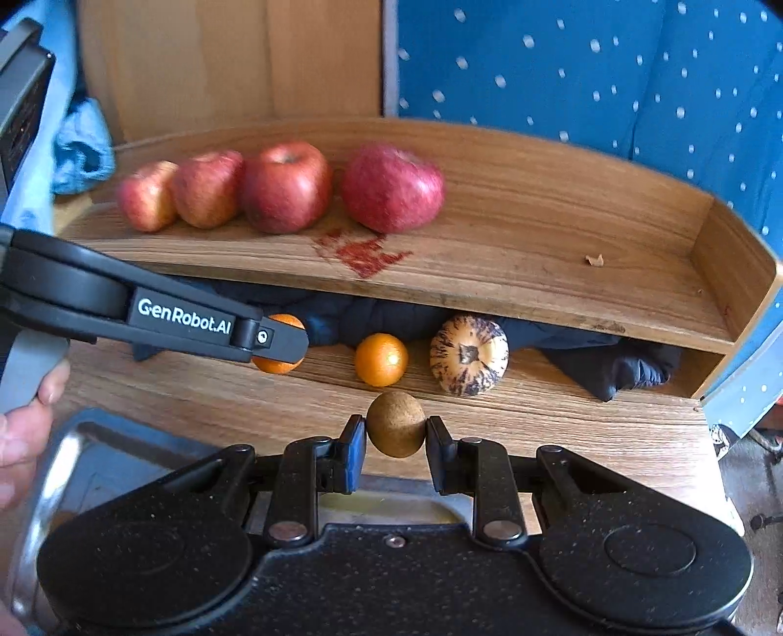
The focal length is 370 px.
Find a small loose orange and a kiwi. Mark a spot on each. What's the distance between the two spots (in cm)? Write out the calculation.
Small loose orange: pixel (380, 358), depth ≈ 22.6 cm
Kiwi: pixel (395, 423), depth ≈ 12.6 cm
Gap across the image ≈ 1.9 cm
Depth gap = 22.6 - 12.6 = 10.0 cm
Straight-line distance = √(gap across the image² + depth gap²) = √(1.9² + 10.0²) = 10.2 cm
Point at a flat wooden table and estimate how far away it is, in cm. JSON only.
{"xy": [563, 431], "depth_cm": 21.7}
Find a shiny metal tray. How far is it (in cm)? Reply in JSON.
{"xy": [98, 465], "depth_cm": 18.1}
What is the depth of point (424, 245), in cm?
23.7
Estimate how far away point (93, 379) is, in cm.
23.1
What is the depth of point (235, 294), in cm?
24.9
